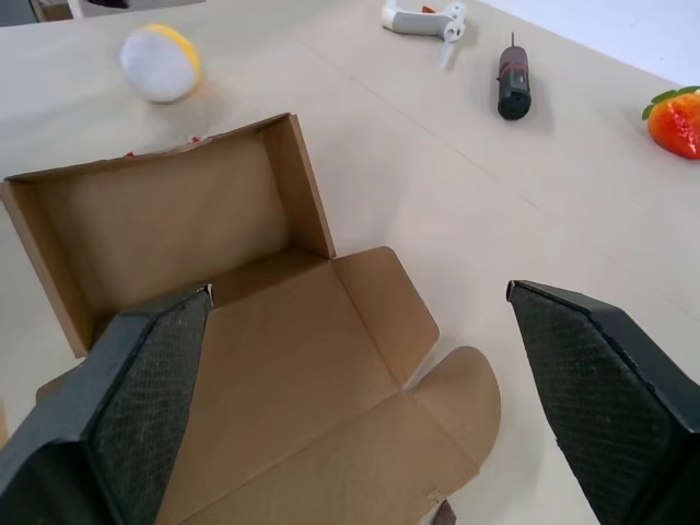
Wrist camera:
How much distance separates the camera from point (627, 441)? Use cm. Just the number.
6.4
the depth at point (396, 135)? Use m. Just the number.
0.456
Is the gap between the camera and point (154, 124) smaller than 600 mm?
Yes.
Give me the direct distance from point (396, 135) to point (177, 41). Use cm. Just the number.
23.8
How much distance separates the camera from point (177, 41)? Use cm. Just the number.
42.5
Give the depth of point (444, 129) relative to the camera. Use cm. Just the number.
47.1
